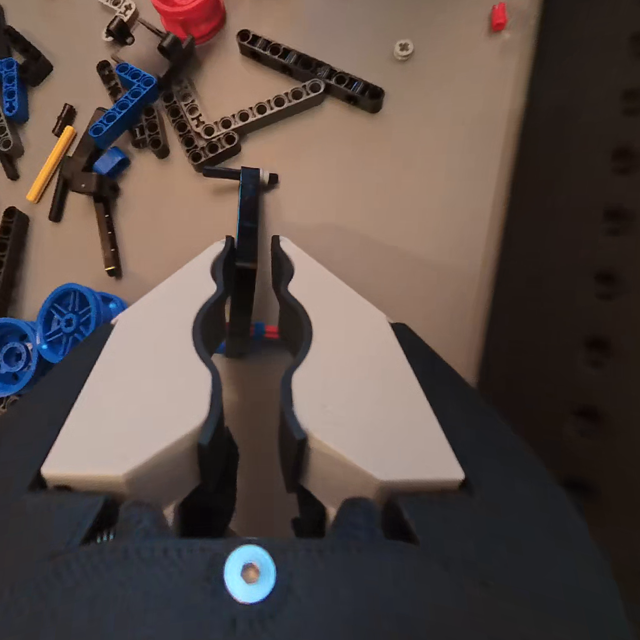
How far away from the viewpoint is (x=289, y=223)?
17.1 cm

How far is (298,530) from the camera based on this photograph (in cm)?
16.0

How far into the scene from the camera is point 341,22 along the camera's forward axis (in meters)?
0.179

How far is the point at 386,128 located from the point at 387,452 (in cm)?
14.6

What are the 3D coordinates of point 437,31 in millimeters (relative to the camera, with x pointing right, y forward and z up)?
(48, 178, 124)

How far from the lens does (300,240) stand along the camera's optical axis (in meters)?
0.170

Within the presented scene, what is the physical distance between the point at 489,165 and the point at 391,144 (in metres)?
0.039

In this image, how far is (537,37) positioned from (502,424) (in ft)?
0.573

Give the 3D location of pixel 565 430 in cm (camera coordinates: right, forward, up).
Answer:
(7.3, 14.6, -3.3)

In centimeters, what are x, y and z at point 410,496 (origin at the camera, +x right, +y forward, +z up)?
(1.2, 6.7, -2.6)

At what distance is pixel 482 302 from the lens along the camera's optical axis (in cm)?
16.9

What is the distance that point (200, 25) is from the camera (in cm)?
17.0

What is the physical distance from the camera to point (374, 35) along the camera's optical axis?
0.178 m

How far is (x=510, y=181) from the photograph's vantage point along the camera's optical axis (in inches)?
6.80

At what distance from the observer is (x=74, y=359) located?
0.079 metres
